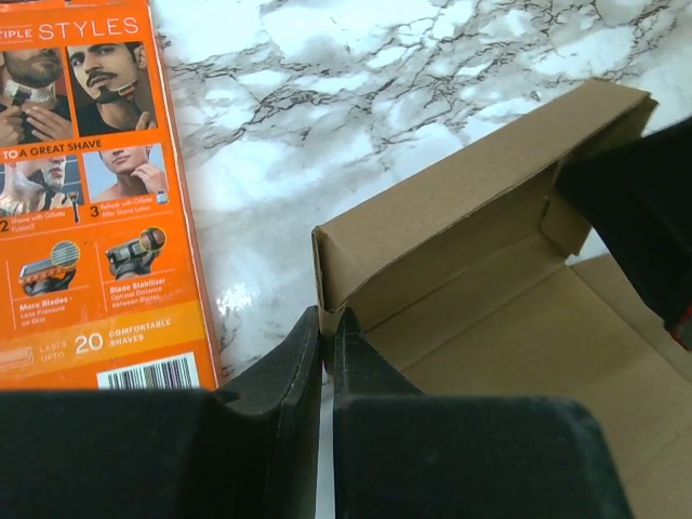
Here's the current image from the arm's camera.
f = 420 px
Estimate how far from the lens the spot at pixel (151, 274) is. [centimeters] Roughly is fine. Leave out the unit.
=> 16
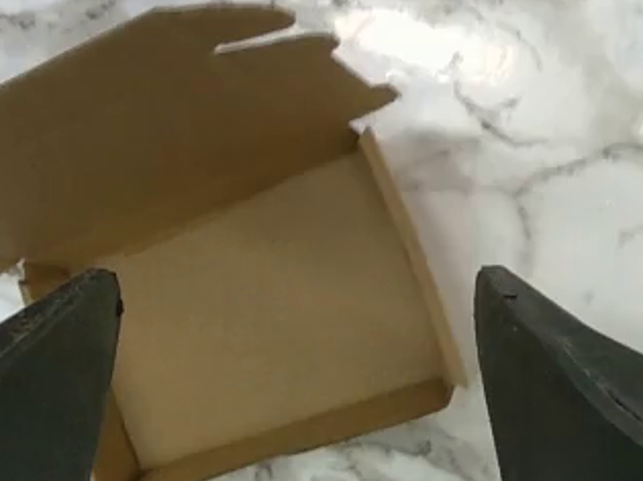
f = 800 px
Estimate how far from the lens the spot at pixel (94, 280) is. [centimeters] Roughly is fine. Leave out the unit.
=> 14
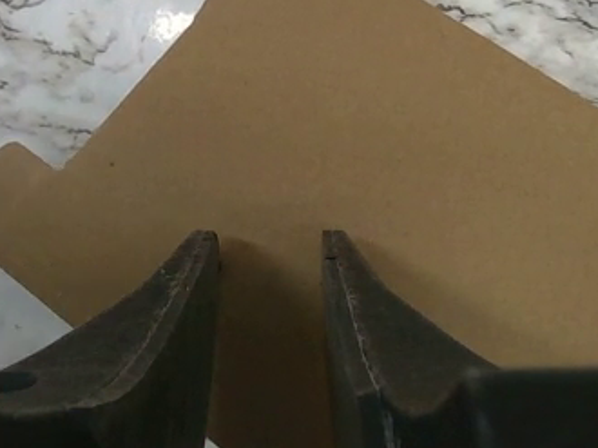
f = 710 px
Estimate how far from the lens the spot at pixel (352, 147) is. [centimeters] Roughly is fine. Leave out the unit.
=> 15
